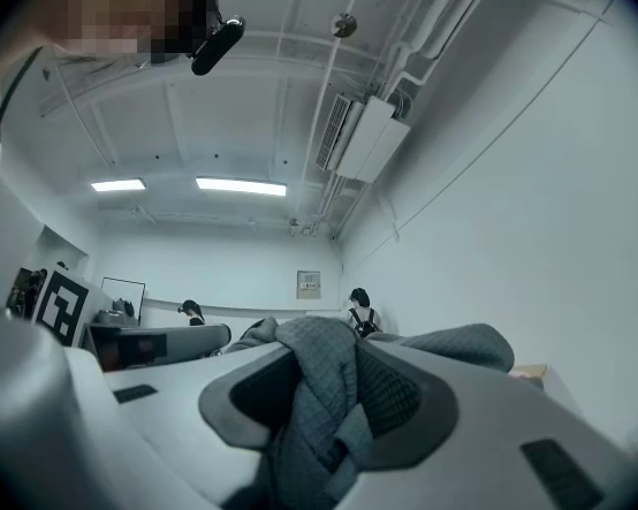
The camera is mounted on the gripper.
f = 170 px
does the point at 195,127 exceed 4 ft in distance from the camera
yes

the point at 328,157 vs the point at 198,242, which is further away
the point at 198,242

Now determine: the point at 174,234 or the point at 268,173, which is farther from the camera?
the point at 174,234

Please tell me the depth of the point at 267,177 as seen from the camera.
about 9.0 ft

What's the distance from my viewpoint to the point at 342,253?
about 12.0 ft

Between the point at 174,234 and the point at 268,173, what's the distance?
about 8.2 ft

